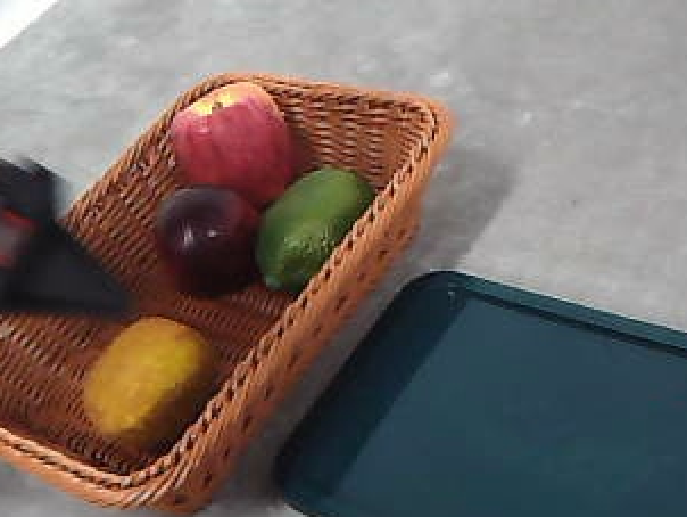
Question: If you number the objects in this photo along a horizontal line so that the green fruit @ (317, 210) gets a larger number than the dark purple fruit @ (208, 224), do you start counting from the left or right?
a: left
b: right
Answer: a

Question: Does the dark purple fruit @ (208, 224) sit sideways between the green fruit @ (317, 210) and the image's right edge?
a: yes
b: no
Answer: b

